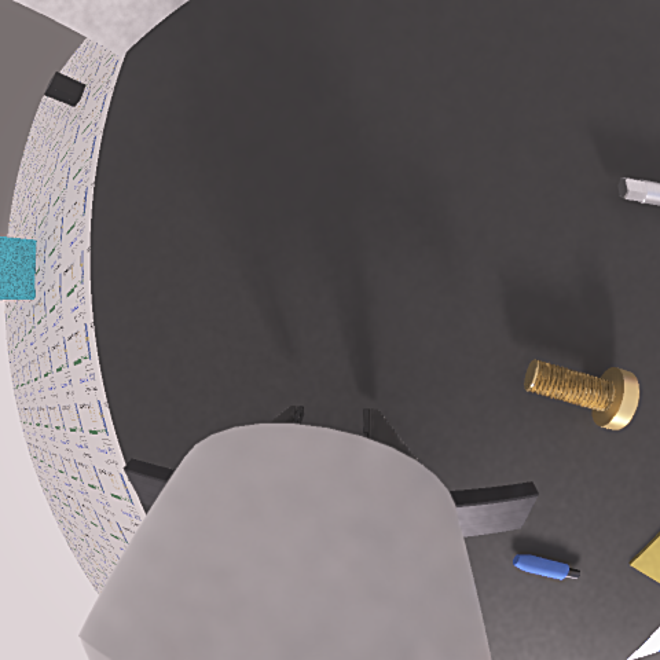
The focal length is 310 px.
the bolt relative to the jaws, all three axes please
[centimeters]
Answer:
right: 9.1, then up: 2.2, then back: 2.7
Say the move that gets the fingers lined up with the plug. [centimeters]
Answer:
right: 9.8, then down: 6.9
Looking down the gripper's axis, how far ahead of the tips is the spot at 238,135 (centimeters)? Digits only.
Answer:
5.8
